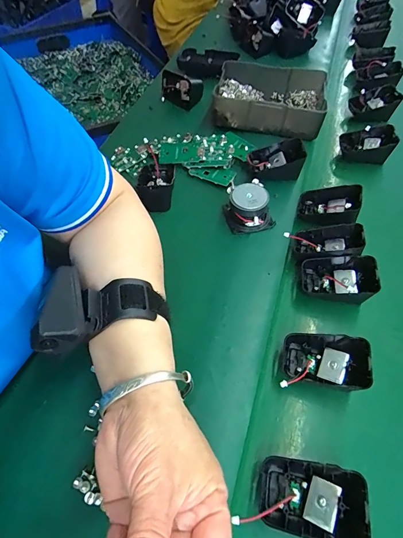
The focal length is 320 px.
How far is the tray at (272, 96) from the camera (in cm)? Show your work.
Edges: (212, 93), (327, 107)
Actual size ≈ 17.6 cm
Apparent size = sqrt((327 - 212)^2 + (107 - 93)^2) = 116 px
Distance from the camera = focal length * actual size / apparent size = 320 * 17.6 / 116 = 48.6 cm
